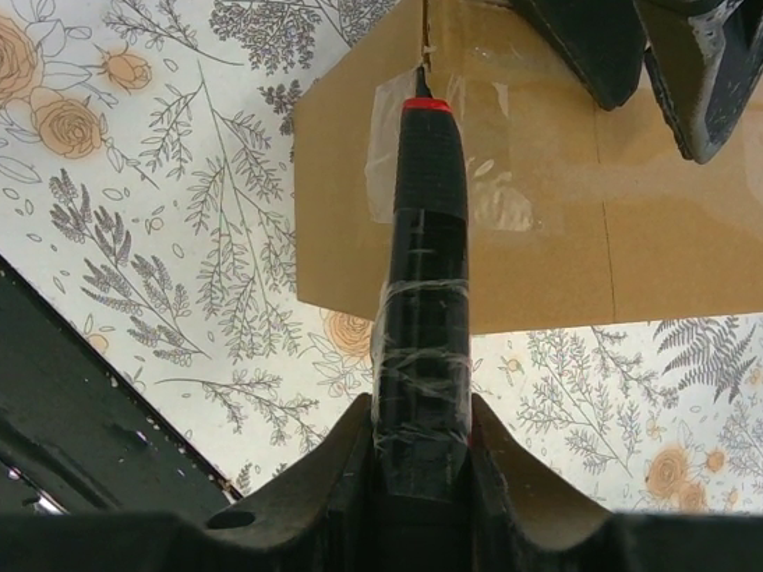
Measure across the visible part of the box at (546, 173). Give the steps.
Actual size ≈ 9.5 cm
Edges: (537, 328), (554, 53)
Size in the image = √((554 - 537)² + (328 - 53)²) = 276 px
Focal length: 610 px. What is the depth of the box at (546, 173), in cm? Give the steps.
Depth = focal length · actual size / size in the image = 610 · 9.5 / 276 = 21.0 cm
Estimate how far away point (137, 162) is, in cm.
29.7
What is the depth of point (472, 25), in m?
0.192
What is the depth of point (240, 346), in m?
0.329
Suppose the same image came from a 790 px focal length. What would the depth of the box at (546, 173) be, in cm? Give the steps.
Depth = focal length · actual size / size in the image = 790 · 9.5 / 276 = 27.2 cm
